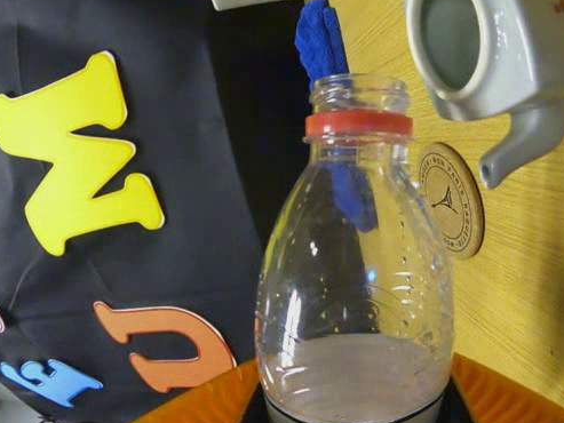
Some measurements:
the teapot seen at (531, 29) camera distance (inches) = 2.4
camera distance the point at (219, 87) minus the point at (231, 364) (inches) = -6.4
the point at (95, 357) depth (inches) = 28.8
